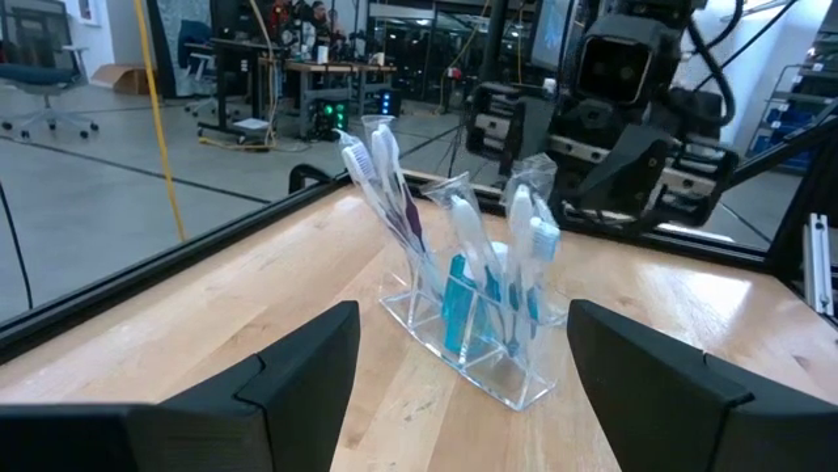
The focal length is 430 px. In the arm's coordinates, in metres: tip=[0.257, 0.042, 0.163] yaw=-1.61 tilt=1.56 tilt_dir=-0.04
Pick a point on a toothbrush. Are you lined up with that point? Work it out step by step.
Toothbrush: at (485, 268)
Spot straight below the gripper: below the image
Error right in the image ≈ 0.045 m
Error up in the image ≈ 0.192 m
Image right, in the arm's axes = (cos(yaw), sin(yaw)) = (cos(-1.61), sin(-1.61)) = (-0.039, -0.999)
Image up, in the arm's axes = (-sin(yaw), cos(yaw)) = (0.999, -0.039)
Move = error right × image right + error up × image up = 0.045 × (-0.039, -0.999) + 0.192 × (0.999, -0.039) = (0.190, -0.052) m
Target = tip + move = (0.257, 0.042) + (0.190, -0.052) = (0.447, -0.010) m
Distance to move = √(0.190² + (-0.052)²) = 0.197 m
Lined up (within 0.02 m)? 0.197 ≥ 0.02, so no
